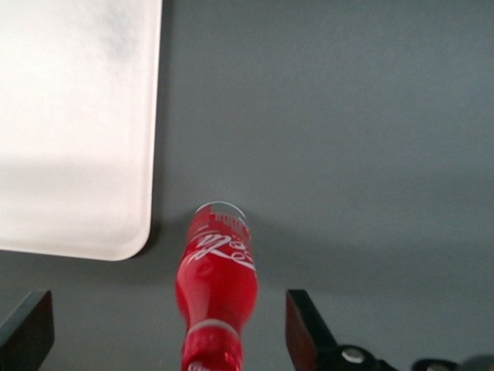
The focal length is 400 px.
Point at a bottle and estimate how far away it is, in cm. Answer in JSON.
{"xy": [216, 280], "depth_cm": 21.1}
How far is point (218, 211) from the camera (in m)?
0.32
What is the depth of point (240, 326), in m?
0.19
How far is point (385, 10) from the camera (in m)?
0.31
